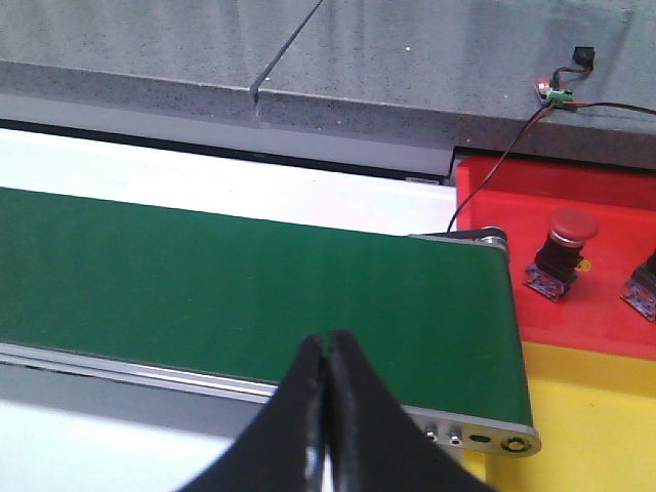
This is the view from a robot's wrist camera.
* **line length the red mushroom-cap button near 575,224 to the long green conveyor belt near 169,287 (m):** 0.316
